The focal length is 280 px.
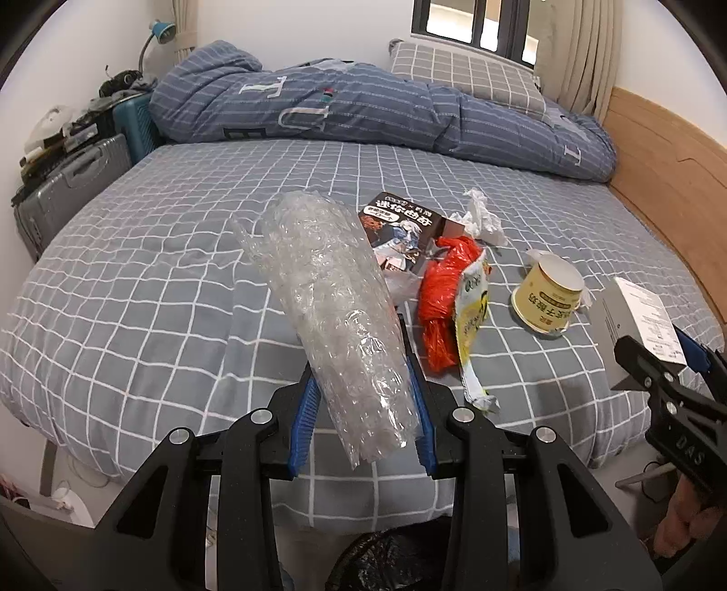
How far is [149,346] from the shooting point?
0.218 metres

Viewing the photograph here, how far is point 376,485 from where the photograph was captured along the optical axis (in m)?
0.172

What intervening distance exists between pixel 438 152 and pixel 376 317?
830 millimetres

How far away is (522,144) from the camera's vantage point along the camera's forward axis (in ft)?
2.288

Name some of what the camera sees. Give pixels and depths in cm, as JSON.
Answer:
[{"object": "rolled blue quilt", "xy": [364, 109], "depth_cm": 65.4}, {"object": "yellow paper cup", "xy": [548, 296], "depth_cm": 24.8}, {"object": "dark snack box", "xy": [400, 223], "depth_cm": 31.8}, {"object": "yellow snack packet", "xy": [475, 309], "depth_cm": 24.0}, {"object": "grey checked bedsheet", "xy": [159, 282], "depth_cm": 27.3}, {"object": "checked pillow", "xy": [464, 77], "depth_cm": 72.2}]

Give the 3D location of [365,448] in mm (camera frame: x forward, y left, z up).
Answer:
(83, -2, -49)

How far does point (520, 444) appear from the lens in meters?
0.066

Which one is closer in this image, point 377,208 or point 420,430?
point 420,430

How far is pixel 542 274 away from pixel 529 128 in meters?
0.776

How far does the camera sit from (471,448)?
61 millimetres

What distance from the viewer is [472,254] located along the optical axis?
0.949 feet

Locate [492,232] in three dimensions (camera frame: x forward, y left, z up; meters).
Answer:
(0.367, -0.191, 0.097)

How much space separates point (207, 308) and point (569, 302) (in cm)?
38.1

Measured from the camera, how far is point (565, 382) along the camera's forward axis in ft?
0.724

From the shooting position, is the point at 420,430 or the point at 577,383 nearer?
the point at 420,430

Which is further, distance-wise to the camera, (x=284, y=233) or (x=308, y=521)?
(x=308, y=521)

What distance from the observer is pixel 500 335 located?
268 mm

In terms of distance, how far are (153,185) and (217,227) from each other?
0.361 metres
